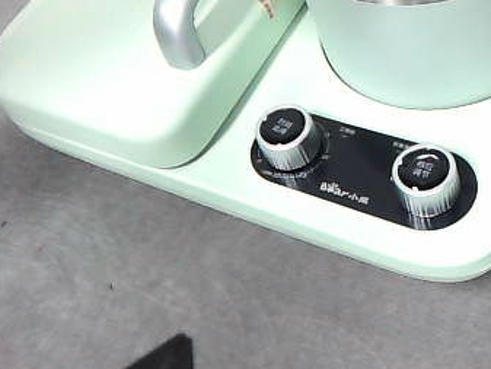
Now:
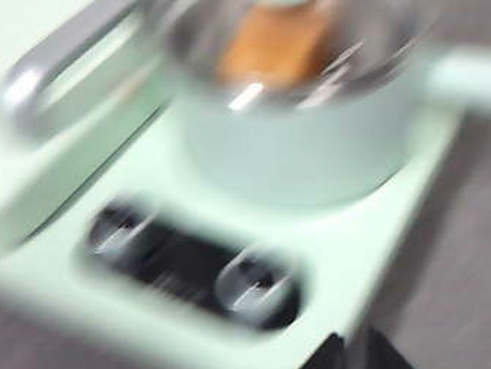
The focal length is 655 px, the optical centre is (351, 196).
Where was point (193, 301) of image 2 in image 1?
[361, 204]
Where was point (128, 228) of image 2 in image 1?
[288, 139]
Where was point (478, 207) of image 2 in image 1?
out of view
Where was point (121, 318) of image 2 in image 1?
[297, 226]
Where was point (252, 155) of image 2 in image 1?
[404, 50]
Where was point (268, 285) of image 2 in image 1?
[436, 182]
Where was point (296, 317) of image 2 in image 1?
[467, 211]
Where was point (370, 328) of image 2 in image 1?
out of view
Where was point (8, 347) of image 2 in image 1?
[196, 260]
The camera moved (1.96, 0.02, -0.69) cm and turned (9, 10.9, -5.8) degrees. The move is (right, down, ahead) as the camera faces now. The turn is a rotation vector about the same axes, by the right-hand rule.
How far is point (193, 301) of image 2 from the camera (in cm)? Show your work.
Match in image 1: (361, 204)
Lens distortion: small
Without the rotation = (361, 204) rotated by (-9, -10.9, 5.8) degrees = (228, 304)
Parallax in x = 228 - 193 = 35 px
Pixels from centre = 228 - 351 = -123 px
Depth = (focal length * move right - pixels from centre * move ahead) / parallax = (655 * 1.96 - (-123) * (-0.69)) / 35 = (1283.8 - 84.87) / 35 = 1198.93 / 35 = 34.3 cm
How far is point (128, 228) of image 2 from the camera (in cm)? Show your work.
Match in image 1: (288, 139)
Lens distortion: small
Without the rotation = (288, 139) rotated by (-9, -10.9, 5.8) degrees = (160, 229)
Parallax in x = 160 - 128 = 32 px
Pixels from centre = 160 - 351 = -191 px
Depth = (focal length * move right - pixels from centre * move ahead) / parallax = (655 * 1.96 - (-191) * (-0.69)) / 32 = (1283.8 - 131.79) / 32 = 1152.01 / 32 = 36.0 cm
